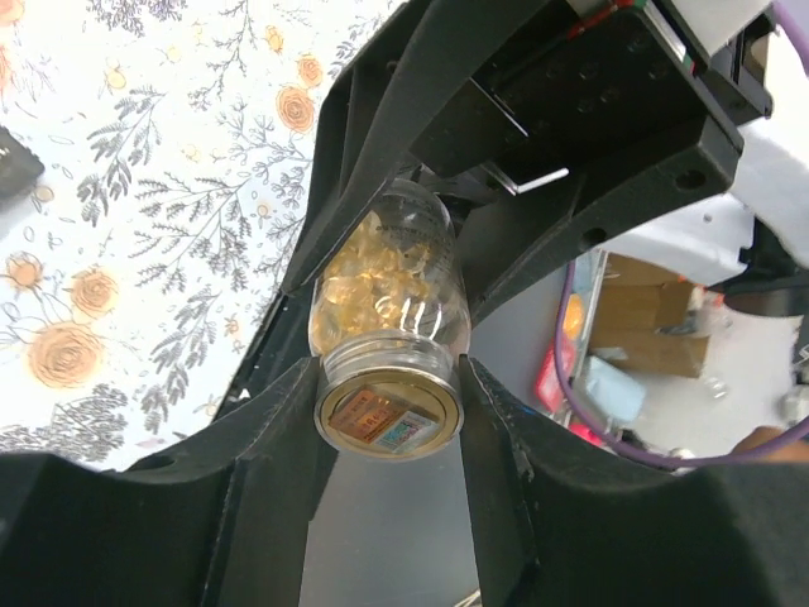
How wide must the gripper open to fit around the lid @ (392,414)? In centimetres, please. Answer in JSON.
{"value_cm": 3.8}
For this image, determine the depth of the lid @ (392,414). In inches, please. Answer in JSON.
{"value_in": 5.0}
